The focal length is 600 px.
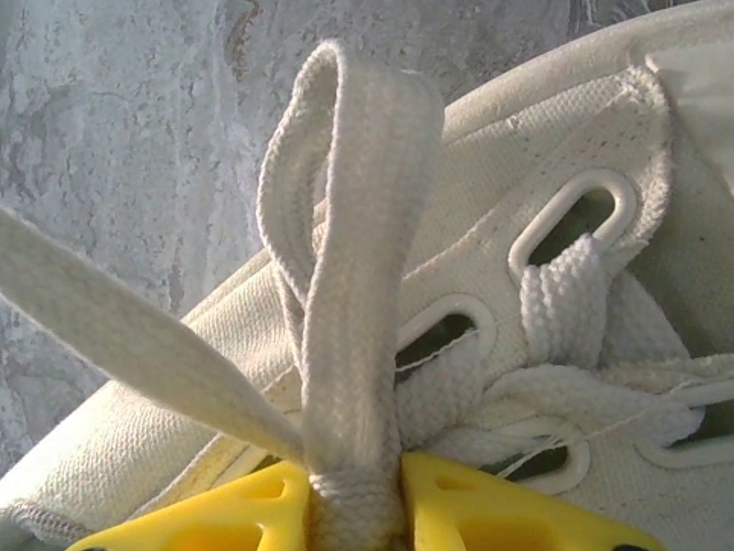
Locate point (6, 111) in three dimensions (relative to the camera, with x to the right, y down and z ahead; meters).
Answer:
(-0.121, -0.055, 0.194)

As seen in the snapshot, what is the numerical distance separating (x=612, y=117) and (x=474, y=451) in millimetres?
57

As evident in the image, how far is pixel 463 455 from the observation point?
90 millimetres

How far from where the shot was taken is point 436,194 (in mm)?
107

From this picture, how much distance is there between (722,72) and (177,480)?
0.103 meters

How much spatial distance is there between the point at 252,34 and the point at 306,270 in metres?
0.098

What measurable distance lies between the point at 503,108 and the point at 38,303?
0.081 m

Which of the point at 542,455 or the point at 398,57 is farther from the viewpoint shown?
the point at 398,57

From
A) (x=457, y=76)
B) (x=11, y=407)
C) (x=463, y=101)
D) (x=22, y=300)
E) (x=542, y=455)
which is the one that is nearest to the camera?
(x=22, y=300)

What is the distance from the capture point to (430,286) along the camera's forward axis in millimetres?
98

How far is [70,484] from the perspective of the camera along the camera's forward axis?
3.74 inches

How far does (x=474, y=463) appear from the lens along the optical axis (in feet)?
0.295

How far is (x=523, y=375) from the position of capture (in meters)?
0.086

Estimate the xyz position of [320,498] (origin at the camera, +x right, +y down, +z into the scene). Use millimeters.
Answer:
(-6, 30, 79)

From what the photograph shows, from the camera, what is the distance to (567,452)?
0.091 m

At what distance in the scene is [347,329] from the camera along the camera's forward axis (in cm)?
8.4

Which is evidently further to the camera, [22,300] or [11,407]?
[11,407]

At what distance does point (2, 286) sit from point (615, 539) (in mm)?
75

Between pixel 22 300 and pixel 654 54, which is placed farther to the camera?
pixel 654 54

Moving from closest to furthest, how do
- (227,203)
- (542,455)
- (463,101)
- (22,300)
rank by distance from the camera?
(22,300)
(542,455)
(463,101)
(227,203)

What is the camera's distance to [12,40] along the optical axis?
7.52 inches

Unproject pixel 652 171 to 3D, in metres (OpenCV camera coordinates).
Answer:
(0.044, -0.016, 0.092)
